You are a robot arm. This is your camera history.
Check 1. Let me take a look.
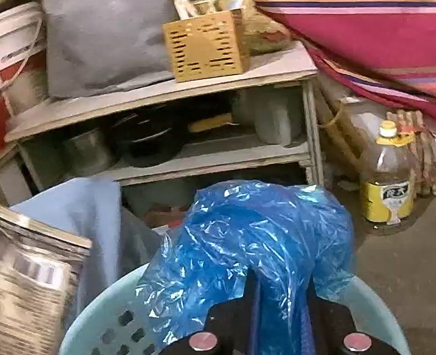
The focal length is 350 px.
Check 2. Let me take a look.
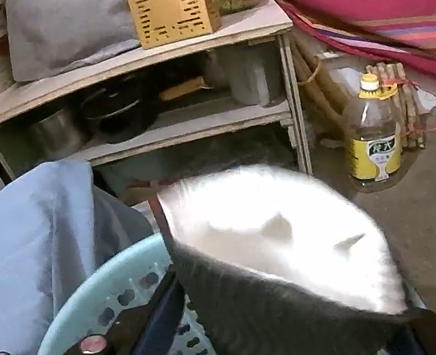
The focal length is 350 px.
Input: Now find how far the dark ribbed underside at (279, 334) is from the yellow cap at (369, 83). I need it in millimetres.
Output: 874 mm.
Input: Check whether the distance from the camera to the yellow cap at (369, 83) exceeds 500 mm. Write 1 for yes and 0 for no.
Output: 1
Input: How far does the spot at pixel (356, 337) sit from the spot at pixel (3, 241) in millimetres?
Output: 426 mm.
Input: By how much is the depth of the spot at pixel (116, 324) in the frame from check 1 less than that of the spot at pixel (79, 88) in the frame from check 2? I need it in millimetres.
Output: 367 mm.
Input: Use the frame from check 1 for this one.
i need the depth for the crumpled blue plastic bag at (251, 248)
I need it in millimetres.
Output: 121 mm.
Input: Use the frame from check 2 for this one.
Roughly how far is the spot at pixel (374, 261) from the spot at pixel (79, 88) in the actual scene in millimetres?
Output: 679 mm.
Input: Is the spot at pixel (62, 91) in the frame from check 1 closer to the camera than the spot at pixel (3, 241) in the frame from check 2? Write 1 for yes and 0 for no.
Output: 0
